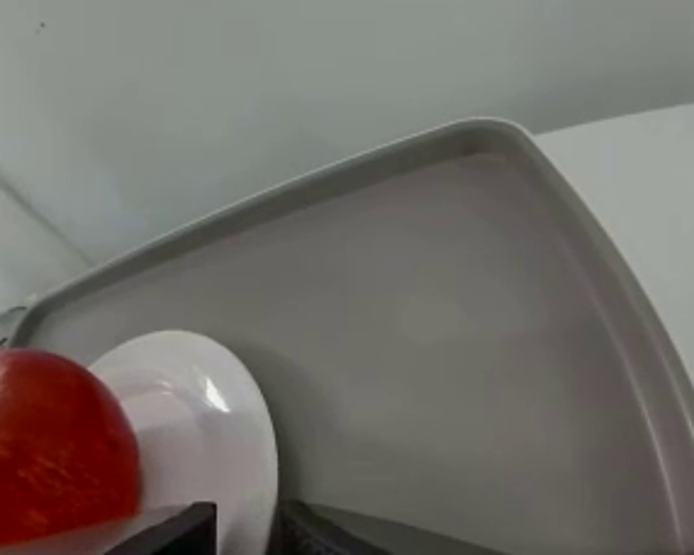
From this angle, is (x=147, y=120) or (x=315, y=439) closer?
(x=315, y=439)

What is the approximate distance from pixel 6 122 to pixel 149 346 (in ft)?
1.079

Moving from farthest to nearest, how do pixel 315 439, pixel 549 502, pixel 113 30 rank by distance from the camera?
pixel 113 30, pixel 315 439, pixel 549 502

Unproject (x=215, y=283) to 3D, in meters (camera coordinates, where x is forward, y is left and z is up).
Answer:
(0.199, 0.073, -0.002)

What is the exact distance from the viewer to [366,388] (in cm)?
13.6

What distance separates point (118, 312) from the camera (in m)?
0.214

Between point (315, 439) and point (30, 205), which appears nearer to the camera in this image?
point (315, 439)

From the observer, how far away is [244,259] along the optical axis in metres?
0.204

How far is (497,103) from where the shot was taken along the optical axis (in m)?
0.349

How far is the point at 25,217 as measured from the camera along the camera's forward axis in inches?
13.06

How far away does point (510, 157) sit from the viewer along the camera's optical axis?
0.178 m

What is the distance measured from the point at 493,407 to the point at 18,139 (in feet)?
1.469

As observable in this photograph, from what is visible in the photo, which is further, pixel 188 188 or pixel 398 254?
pixel 188 188

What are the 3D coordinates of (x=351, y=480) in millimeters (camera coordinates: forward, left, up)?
(115, -4, -68)

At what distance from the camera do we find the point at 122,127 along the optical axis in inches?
11.73

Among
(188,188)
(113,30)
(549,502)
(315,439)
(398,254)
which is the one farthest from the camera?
(188,188)

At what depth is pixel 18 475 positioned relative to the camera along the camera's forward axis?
0.245 feet

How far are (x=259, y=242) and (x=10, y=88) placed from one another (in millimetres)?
305

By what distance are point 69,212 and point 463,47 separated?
43.8cm

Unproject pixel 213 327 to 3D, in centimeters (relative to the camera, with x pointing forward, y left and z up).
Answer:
(17.9, 6.8, -2.5)

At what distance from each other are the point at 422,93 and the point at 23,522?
0.398 metres

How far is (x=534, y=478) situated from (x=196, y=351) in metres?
0.131

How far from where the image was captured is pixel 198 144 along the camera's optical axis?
328 mm
